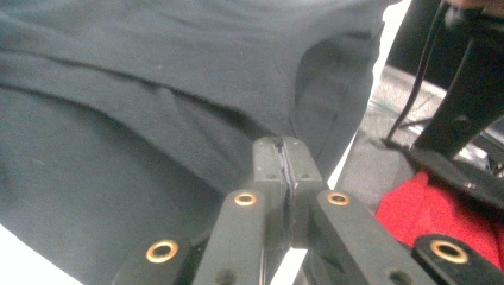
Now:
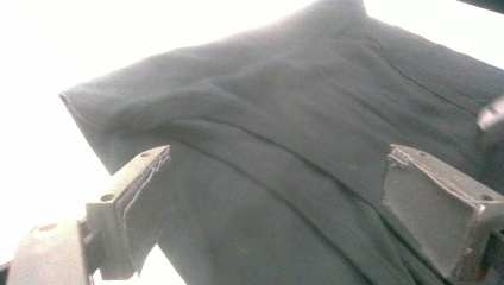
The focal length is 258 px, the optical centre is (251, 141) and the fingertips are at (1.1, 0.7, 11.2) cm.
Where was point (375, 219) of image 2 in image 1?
[167, 97]
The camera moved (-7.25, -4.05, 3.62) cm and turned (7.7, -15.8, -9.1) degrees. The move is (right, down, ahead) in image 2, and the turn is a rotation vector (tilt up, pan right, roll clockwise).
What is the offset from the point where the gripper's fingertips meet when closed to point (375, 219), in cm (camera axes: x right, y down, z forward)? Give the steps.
Same point in image 1: (167, 97)
Lens distortion: small
Without the rotation = (167, 97) rotated by (-7.7, 15.8, 9.1) degrees = (246, 127)
Disparity in x = 246 - 375 = -129 px
Pixels from centre = 246 - 251 = -5 px
Depth = (focal length × move right - pixels from centre × move ahead) / disparity = (258 × (-7.25) - (-5) × 3.62) / (-129) = (-1870.5 - (-18.1)) / (-129) = -1852.4 / (-129) = 14.4 cm
Right of the camera = (x - centre x) × depth / focal length = (375 - 251) × 14.4 / 258 = 6.9 cm
Down from the camera = (y - centre y) × depth / focal length = (219 - 141) × 14.4 / 258 = 4.4 cm
From the fingertips = (right, down, depth) - fingertips = (6.9, 4.4, 14.4) - (1.1, 0.7, 11.2) = (5.8, 3.7, 3.2) cm
Would closing now pinch that exact spot? no
